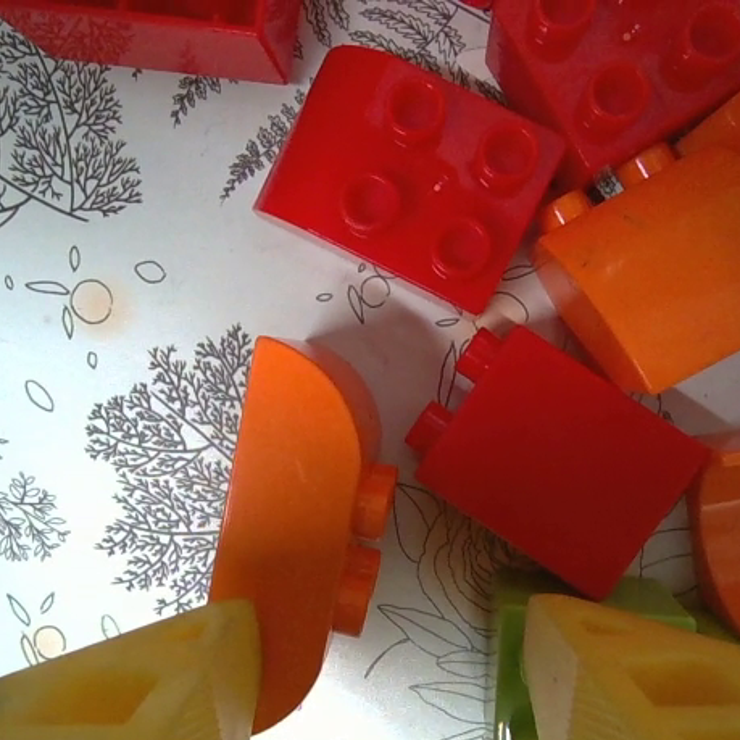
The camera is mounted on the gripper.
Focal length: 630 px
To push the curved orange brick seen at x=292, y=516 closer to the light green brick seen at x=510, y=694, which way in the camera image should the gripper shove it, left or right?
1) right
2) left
1)
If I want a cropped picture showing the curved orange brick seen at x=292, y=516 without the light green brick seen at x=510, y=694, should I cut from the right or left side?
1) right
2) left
1)
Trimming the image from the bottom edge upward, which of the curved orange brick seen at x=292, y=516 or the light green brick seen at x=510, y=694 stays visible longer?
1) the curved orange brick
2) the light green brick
1)
